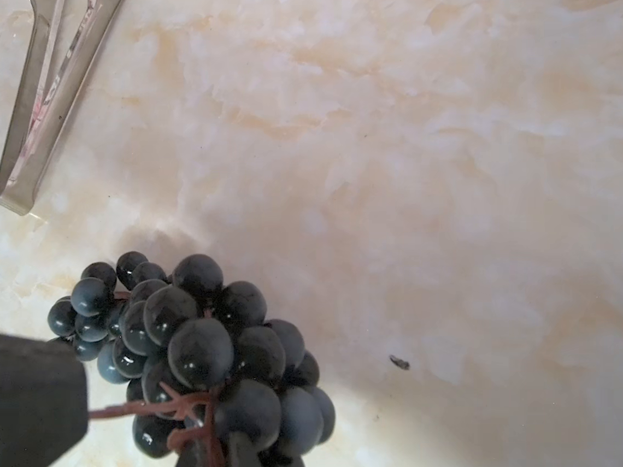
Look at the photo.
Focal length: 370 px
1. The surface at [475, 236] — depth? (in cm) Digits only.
19.7
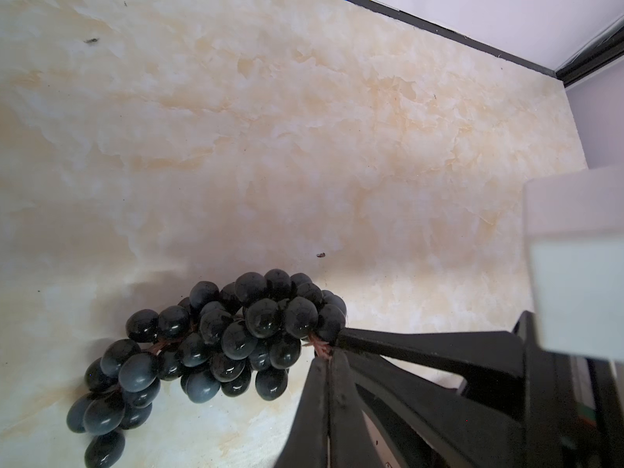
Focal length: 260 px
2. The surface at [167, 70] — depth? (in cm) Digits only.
22.2
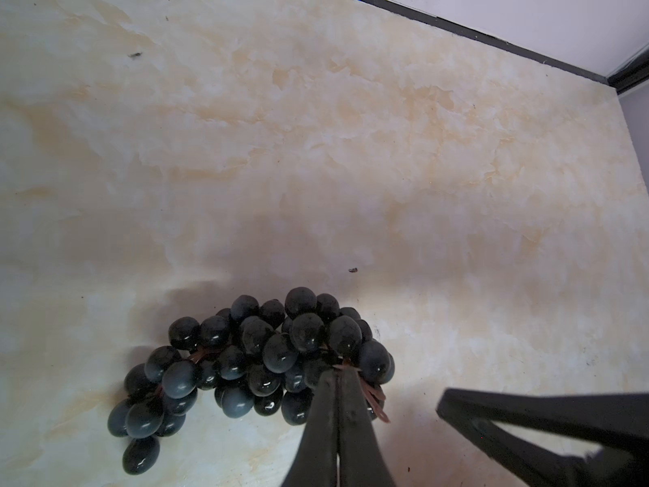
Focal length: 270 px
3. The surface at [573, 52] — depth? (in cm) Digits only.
44.5
